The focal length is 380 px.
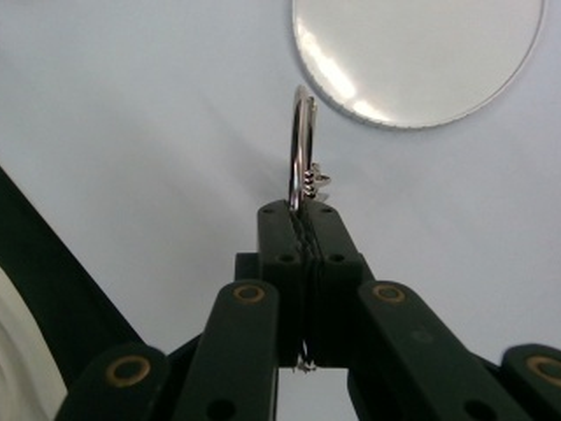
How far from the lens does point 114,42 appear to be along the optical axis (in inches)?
11.63

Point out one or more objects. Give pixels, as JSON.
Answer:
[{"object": "silver key ring", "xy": [300, 146]}]

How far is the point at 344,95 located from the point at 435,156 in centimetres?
8.1

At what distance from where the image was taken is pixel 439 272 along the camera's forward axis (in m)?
0.29

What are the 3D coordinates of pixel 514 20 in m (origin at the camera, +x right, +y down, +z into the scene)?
(0.161, -0.131, 0.268)

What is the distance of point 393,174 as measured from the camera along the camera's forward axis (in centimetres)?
28.8

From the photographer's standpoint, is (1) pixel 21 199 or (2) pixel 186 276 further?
(1) pixel 21 199

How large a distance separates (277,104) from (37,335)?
336 millimetres

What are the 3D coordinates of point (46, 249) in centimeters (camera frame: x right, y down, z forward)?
(-23.2, 3.9, 36.5)

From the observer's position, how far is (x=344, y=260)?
84 millimetres

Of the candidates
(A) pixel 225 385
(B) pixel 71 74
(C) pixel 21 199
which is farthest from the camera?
(C) pixel 21 199

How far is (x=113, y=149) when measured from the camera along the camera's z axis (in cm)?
30.3

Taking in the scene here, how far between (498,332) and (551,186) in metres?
0.11

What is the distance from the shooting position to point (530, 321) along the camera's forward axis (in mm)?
291

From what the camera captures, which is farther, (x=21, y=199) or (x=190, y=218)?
(x=21, y=199)

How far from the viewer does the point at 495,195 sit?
284 mm

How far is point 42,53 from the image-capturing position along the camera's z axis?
30.0 cm

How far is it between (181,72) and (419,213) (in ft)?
0.69
